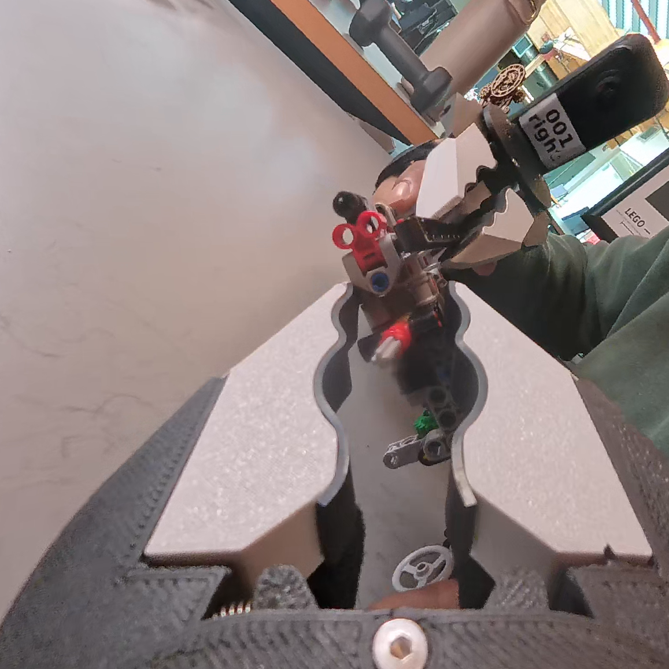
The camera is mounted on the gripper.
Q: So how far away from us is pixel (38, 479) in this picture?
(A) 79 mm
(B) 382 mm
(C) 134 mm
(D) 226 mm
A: (C) 134 mm
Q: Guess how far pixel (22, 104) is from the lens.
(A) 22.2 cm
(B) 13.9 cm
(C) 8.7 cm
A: (A) 22.2 cm
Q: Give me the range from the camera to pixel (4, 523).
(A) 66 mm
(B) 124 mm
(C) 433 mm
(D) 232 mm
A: (B) 124 mm
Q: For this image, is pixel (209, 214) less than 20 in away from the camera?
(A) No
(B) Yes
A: (B) Yes
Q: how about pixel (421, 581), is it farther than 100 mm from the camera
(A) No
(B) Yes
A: (B) Yes
